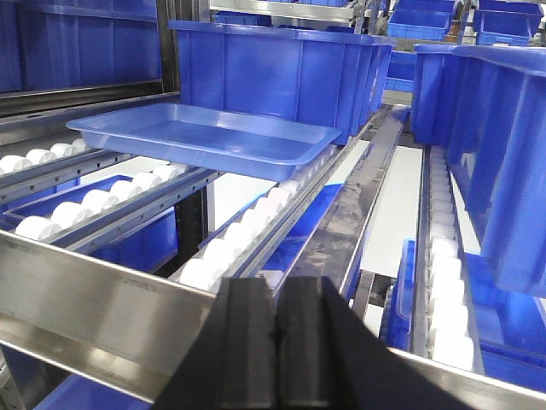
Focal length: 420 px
The distance from the camera to the deep blue bin @ (273, 72) is 27.5 inches.
The distance from the camera to the spot at pixel (467, 48) is 23.4 inches.
The distance from the camera to the spot at pixel (93, 210) is 15.7 inches.
The distance from the camera to the spot at pixel (189, 327) is 10.2 inches.
The distance from the camera to the spot at pixel (276, 146) is 25.2 inches.
The distance from the camera to the spot at pixel (312, 84) is 27.0 inches.
The estimated distance from the spot at pixel (276, 146) to the spot at pixel (93, 210) is 12.3 inches.
In this image, the depth of the spot at pixel (327, 55) is roughly 26.1 inches.
